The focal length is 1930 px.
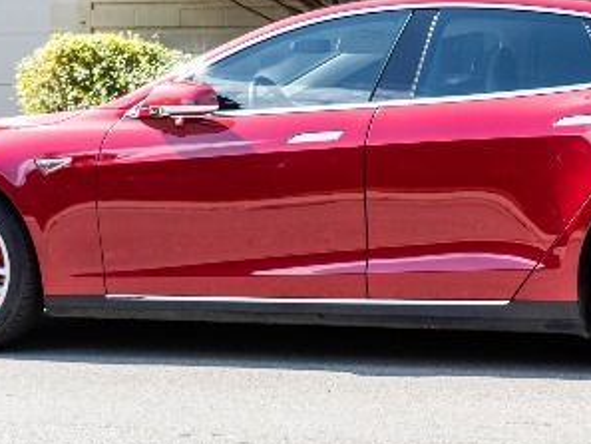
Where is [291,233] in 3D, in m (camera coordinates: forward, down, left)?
(7.84, 0.05, 0.02)

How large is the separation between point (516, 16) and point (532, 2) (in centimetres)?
9

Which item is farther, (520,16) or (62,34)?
(62,34)

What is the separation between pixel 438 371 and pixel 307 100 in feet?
4.05

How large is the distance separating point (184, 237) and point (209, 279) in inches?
8.0

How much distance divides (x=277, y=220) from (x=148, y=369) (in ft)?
2.83

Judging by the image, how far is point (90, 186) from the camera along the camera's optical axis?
26.7 ft

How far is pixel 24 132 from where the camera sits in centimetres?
833

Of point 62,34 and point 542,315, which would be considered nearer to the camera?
point 542,315

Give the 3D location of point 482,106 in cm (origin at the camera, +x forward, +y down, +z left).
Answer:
(762, -46, -74)

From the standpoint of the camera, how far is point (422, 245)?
7.64 m

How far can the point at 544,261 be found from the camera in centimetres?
744

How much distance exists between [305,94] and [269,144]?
29cm

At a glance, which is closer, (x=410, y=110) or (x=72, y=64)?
(x=410, y=110)

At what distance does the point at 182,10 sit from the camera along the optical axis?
17757 millimetres

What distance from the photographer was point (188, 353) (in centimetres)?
854

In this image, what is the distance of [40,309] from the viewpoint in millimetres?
8417

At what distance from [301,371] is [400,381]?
1.61 ft

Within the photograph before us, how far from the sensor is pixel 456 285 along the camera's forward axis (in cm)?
759

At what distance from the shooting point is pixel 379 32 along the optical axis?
799 centimetres

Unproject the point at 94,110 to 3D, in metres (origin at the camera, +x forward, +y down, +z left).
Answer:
(8.34, -0.48, 0.86)
